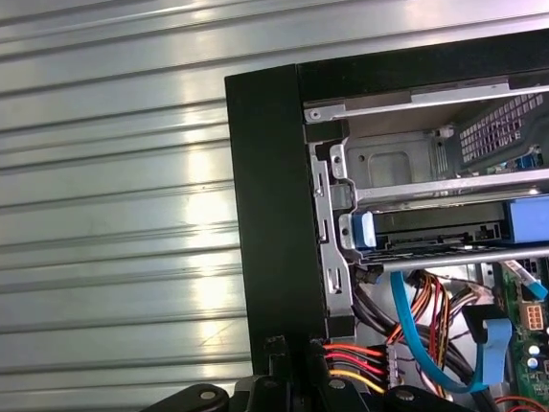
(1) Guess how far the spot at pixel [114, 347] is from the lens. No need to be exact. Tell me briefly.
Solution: Relative to the camera, the spot at pixel [114, 347] sits at a depth of 0.36 m.
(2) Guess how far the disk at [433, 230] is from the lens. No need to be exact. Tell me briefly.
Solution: Relative to the camera, the disk at [433, 230] sits at a depth of 0.19 m.
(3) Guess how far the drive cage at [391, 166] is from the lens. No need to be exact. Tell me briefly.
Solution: Relative to the camera, the drive cage at [391, 166] sits at a depth of 0.35 m.
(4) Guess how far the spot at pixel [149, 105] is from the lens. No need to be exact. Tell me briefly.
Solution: Relative to the camera, the spot at pixel [149, 105] sits at a depth of 0.38 m.
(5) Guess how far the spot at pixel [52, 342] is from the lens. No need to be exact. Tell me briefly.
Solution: Relative to the camera, the spot at pixel [52, 342] sits at a depth of 0.37 m.
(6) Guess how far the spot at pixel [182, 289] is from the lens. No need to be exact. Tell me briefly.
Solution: Relative to the camera, the spot at pixel [182, 289] sits at a depth of 0.36 m.
